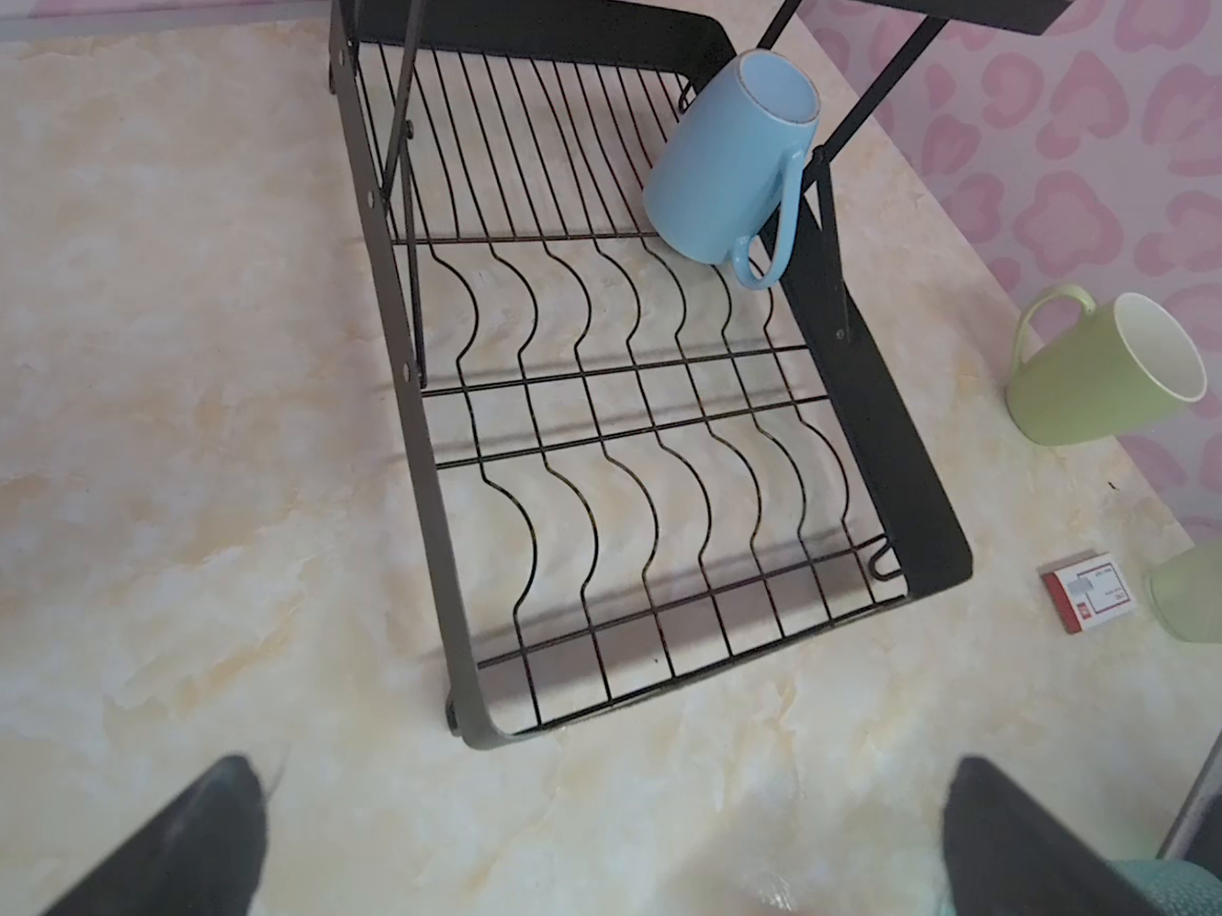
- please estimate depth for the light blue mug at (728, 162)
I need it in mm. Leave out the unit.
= 417
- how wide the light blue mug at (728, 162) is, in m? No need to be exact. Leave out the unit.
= 0.08
